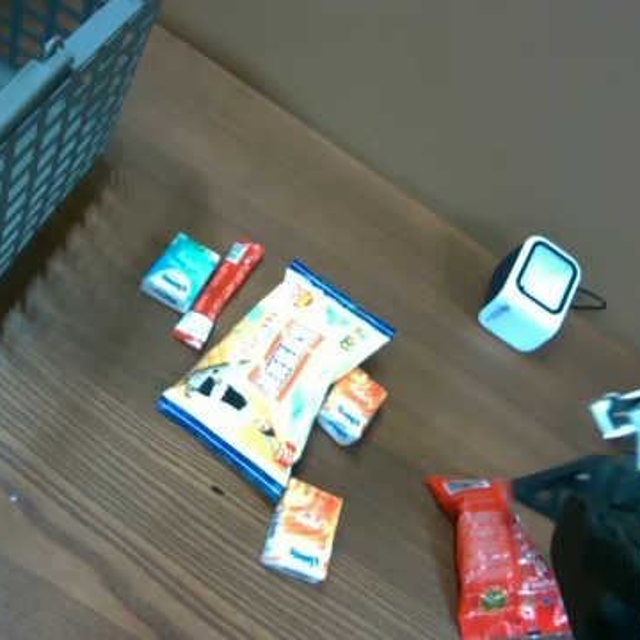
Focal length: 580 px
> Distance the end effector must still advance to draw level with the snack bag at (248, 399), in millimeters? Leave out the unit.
380
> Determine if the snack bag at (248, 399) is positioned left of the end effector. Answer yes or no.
Yes.
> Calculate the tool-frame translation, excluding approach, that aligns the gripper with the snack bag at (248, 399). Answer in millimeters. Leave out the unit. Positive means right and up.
(-16, -229)
